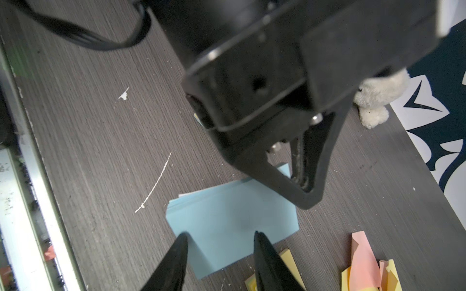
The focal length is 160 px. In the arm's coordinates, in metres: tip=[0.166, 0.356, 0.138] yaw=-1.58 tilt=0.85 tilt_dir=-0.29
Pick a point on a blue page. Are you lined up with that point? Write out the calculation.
Blue page: at (228, 210)
Where the gripper would land if lowered vertically: (224, 239)
Offset right in the picture ≈ 0.000 m
Offset up in the picture ≈ 0.015 m
Picture right, in the arm's axes = (cos(yaw), sin(yaw)) = (cos(-1.58), sin(-1.58)) = (-0.009, -1.000)
Picture up, in the arm's axes = (-sin(yaw), cos(yaw)) = (1.000, -0.009)
Move = offset right · picture right + offset up · picture up = 0.000 · (-0.009, -1.000) + 0.015 · (1.000, -0.009) = (0.015, 0.000) m
Target = tip + move = (0.166, 0.356) + (0.015, 0.000) = (0.181, 0.356) m
Length of the move = √(0.015² + 0.000²) = 0.015 m
Lined up (within 0.02 m)? 0.015 < 0.02, so yes
